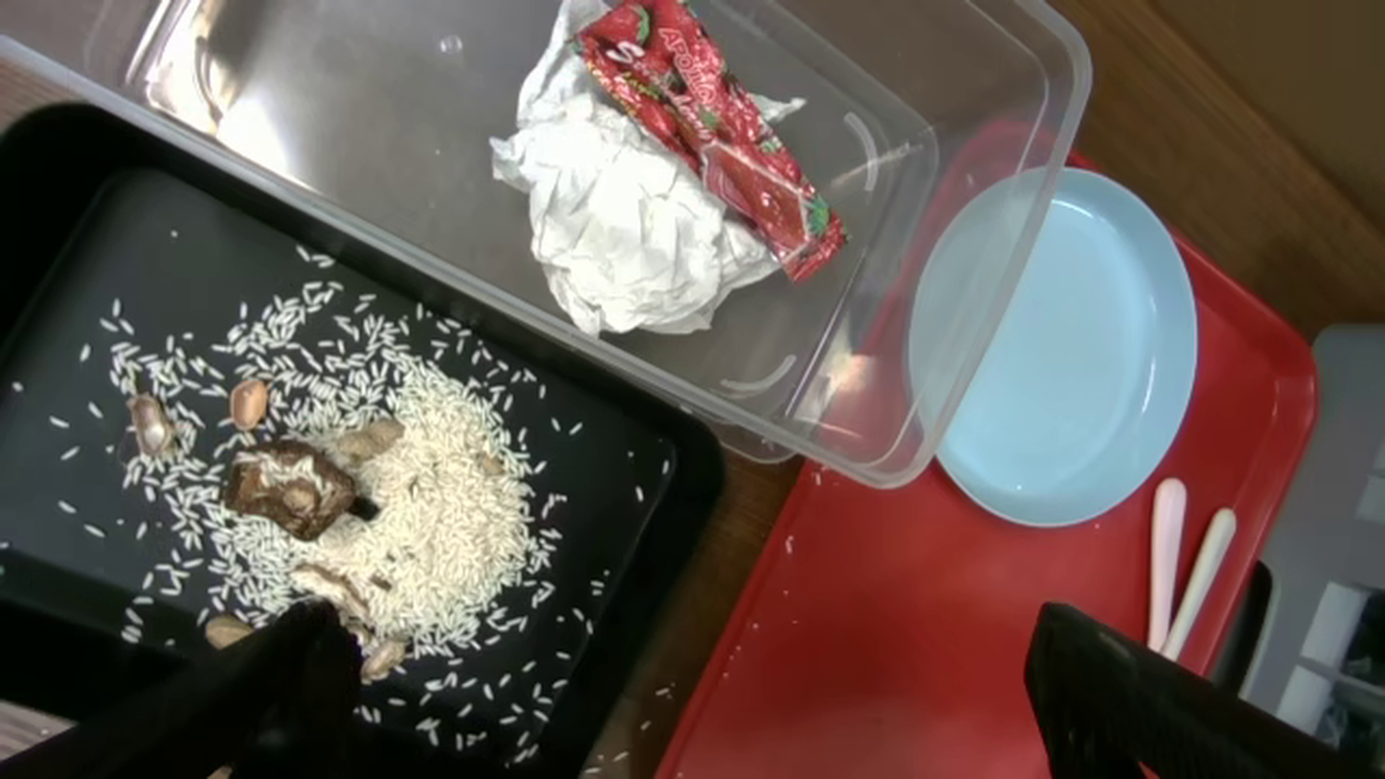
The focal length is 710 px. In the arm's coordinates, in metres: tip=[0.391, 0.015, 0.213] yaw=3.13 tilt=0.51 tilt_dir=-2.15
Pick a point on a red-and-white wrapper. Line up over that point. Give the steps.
Red-and-white wrapper: at (715, 120)
Spot straight below the gripper: (545, 453)
Gap right in the picture: about 0.066 m
Gap up in the picture: about 0.141 m
Picture right, in the arm's axes = (cos(yaw), sin(yaw)) = (cos(3.13), sin(3.13)) = (-1.000, 0.012)
Picture up, in the arm's axes = (-sin(yaw), cos(yaw)) = (-0.012, -1.000)
Move = gap right * picture right + gap up * picture up = 0.066 * (-1.000, 0.012) + 0.141 * (-0.012, -1.000) = (-0.068, -0.140) m
Target = tip + move = (0.391, 0.015) + (-0.068, -0.140) = (0.323, -0.125) m
Length of the move = sqrt((-0.068)^2 + (-0.140)^2) = 0.156 m
Already lined up (within 0.02 m)? 0.156 >= 0.02, so no
